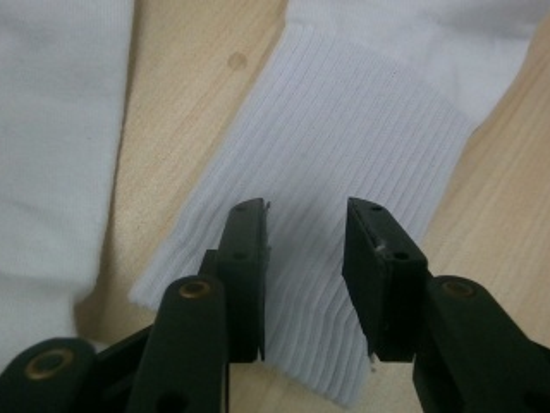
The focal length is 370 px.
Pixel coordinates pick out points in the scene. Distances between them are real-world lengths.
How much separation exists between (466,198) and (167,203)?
0.10 meters

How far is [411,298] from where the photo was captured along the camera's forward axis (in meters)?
0.07

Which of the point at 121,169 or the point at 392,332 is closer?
the point at 392,332

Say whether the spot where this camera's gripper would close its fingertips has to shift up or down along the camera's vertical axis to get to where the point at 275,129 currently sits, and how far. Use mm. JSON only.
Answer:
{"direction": "up", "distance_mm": 33}

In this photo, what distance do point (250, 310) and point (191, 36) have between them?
0.09 meters

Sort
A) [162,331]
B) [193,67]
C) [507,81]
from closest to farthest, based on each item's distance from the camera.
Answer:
[162,331] < [193,67] < [507,81]

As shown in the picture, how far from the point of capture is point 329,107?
12.7cm

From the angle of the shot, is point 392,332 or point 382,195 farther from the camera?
point 382,195

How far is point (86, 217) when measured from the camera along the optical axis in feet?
0.35

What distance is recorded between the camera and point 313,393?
115 millimetres

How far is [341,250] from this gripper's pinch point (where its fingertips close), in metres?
0.02

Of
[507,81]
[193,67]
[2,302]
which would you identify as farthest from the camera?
[507,81]

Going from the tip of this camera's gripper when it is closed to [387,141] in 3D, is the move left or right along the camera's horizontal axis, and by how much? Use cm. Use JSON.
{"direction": "right", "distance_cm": 3.1}

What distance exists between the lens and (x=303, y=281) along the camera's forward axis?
0.12 meters

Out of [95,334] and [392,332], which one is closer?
[392,332]

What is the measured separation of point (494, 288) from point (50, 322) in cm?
13.5

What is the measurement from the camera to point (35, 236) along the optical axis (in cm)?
10.5

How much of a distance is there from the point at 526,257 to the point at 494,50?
3.06 inches

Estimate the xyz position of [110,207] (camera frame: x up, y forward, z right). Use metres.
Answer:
(0.000, 0.110, -0.049)

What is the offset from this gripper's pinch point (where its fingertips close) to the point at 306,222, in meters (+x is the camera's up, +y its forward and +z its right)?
(0.002, 0.007, 0.002)

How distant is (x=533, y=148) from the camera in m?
0.14

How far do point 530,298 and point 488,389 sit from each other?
4.09 inches

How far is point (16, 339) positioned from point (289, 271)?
0.238 ft

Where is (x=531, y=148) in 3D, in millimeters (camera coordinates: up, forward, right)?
(21, 139, 95)

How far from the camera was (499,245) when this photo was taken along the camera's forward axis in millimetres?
132

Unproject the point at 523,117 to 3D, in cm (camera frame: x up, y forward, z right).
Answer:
(3.3, 14.0, 9.3)

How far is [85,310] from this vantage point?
105 mm
